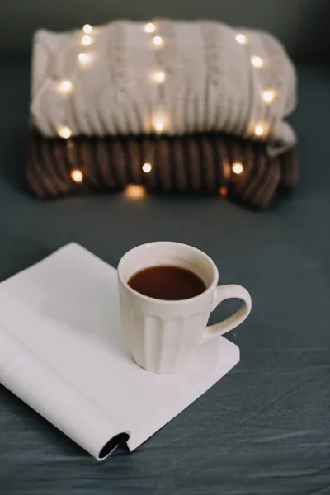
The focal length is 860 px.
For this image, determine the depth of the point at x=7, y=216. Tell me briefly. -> It's roughly 93.6 cm from the lens.
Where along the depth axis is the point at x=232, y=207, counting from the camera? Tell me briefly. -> 97.8 cm from the camera.
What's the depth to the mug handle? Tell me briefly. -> Approximately 74.0 cm.
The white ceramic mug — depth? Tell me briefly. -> The depth is 70.1 cm.
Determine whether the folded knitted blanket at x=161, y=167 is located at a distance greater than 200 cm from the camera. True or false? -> False
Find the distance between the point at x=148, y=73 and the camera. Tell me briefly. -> It's roughly 96.8 cm from the lens.
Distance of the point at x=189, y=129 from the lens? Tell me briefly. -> The depth is 98.7 cm.
